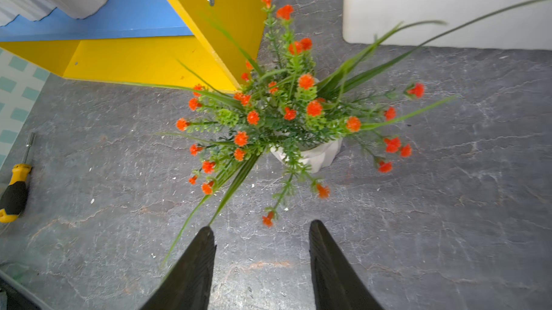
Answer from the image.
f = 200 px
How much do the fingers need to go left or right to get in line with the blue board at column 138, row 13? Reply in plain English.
That's 0.147 m left.
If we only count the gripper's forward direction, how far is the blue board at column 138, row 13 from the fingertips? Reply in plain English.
0.213 m along the approach axis.
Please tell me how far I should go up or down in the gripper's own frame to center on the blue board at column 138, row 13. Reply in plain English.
The gripper should go 0.092 m up.
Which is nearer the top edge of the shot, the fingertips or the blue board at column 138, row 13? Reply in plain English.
The blue board at column 138, row 13 is nearer the top of the shot than the fingertips.
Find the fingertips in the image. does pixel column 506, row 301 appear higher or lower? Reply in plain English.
In the image, pixel column 506, row 301 appears lower than the fingertips.
